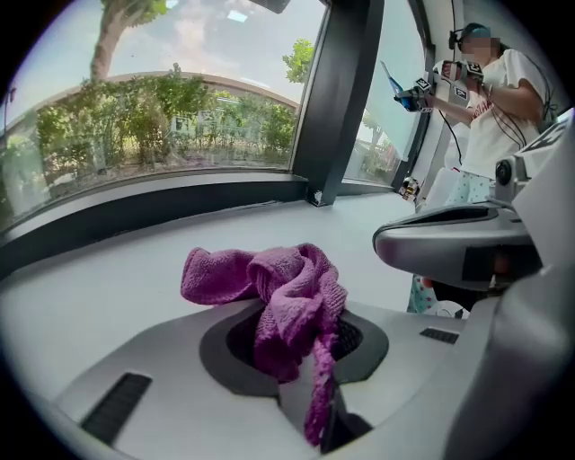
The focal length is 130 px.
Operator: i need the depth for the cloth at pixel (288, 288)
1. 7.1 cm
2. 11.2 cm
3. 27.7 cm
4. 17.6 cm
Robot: 1
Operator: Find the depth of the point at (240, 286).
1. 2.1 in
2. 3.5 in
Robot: 2
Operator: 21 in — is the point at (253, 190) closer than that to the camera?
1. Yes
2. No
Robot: 1
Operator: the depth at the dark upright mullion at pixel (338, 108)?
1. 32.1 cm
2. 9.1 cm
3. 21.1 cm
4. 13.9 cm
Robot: 3
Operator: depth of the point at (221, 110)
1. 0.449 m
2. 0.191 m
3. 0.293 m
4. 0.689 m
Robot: 2
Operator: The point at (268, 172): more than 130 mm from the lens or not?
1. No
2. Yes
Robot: 2
